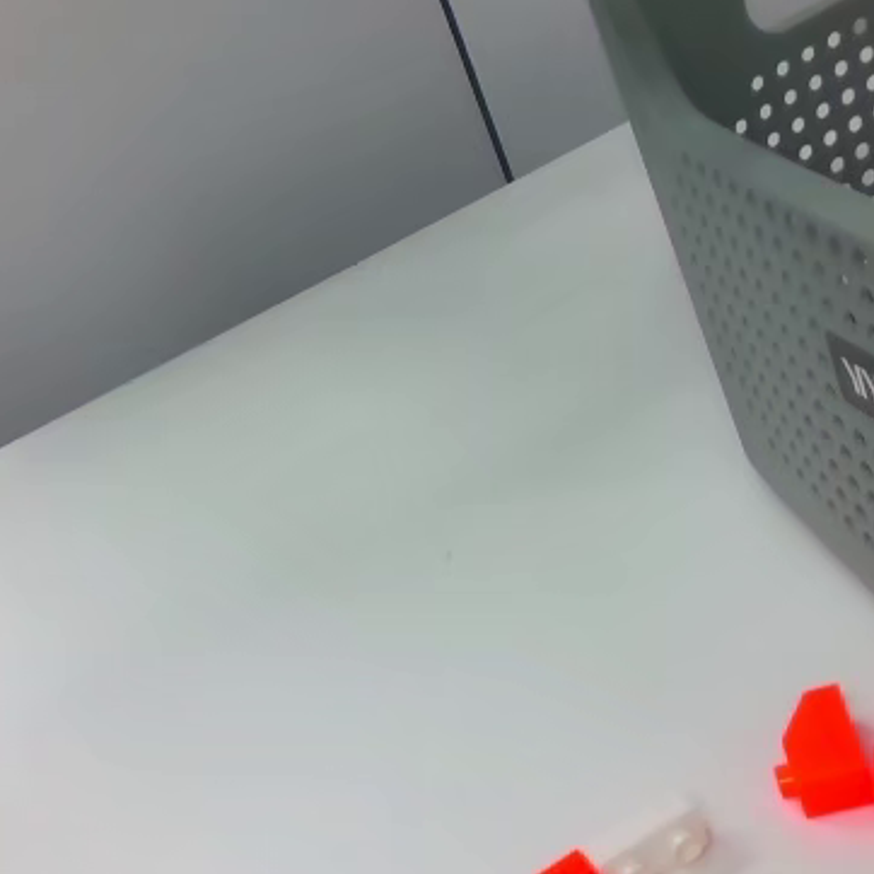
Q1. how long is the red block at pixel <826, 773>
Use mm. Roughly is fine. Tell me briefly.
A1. 31 mm, roughly.

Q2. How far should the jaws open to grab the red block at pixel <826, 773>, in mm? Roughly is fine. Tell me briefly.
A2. About 19 mm, judging by the image.

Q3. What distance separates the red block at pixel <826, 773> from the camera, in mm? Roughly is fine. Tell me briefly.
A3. Approximately 383 mm.

